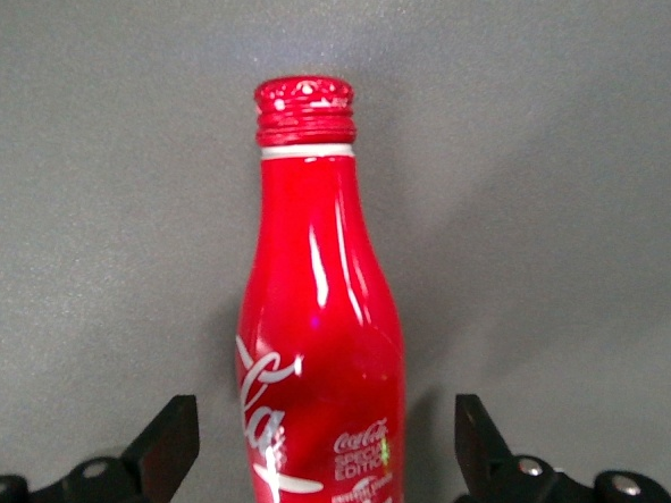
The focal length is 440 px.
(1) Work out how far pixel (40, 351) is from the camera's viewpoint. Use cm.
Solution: 15.9 cm
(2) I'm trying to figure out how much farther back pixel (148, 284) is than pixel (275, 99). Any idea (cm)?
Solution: 4.4 cm
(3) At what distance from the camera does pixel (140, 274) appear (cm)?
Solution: 15.6 cm
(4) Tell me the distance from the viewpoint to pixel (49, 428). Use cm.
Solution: 16.4 cm
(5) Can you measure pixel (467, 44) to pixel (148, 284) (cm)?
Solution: 14.0 cm
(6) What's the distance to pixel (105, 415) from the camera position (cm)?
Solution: 16.4 cm
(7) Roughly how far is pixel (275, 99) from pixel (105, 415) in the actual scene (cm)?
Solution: 13.3 cm
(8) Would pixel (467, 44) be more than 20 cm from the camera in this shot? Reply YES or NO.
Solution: NO
